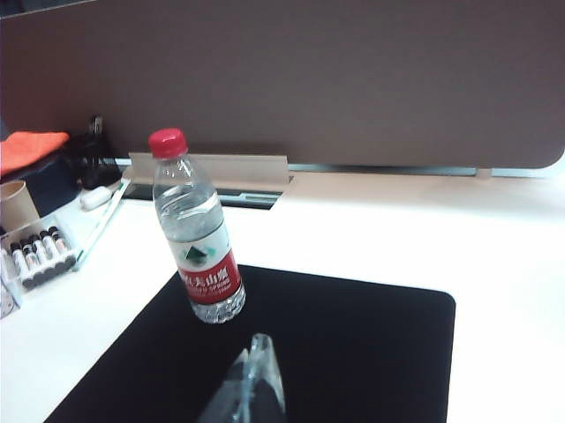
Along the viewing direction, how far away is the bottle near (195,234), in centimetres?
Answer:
Approximately 39.8 centimetres
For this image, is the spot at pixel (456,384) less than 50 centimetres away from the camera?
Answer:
Yes
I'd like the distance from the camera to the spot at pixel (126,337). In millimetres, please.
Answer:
Approximately 473 millimetres
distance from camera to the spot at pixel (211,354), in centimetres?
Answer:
Approximately 43.0 centimetres
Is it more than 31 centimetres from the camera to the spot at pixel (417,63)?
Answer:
Yes
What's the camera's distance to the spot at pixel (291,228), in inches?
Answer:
Approximately 24.1 inches
